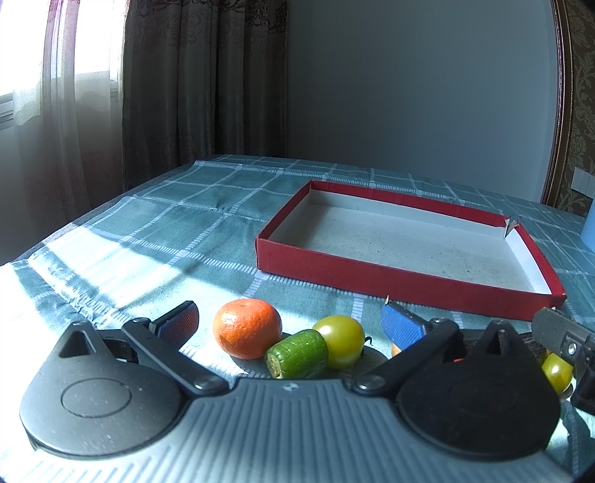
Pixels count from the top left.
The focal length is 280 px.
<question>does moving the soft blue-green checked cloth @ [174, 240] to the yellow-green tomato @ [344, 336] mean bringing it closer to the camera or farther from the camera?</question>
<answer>closer</answer>
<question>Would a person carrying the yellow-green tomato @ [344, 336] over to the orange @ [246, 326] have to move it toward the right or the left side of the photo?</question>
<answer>left</answer>
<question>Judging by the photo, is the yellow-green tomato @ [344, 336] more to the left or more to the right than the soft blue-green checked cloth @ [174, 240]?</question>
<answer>right</answer>
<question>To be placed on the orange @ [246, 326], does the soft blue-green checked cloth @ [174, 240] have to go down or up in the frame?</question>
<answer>down</answer>
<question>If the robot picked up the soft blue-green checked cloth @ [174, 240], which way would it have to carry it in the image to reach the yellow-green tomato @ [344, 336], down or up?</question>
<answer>down</answer>
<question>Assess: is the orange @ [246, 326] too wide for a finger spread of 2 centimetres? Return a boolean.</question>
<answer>True</answer>
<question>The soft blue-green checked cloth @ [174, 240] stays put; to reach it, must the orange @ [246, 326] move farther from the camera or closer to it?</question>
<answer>farther</answer>
